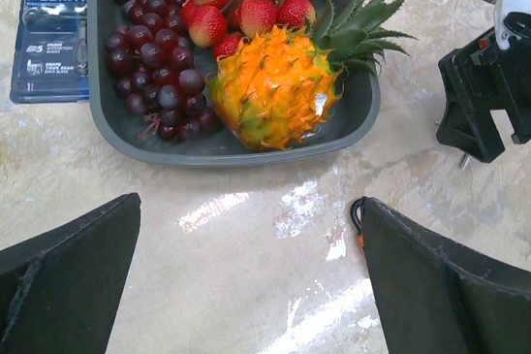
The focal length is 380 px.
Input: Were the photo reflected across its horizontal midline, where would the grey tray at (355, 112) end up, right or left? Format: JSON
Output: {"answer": "right"}
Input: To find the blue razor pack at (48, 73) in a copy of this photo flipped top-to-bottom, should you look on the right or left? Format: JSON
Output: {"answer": "left"}
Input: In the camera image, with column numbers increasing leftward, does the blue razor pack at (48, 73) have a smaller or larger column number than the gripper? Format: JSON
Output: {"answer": "larger"}
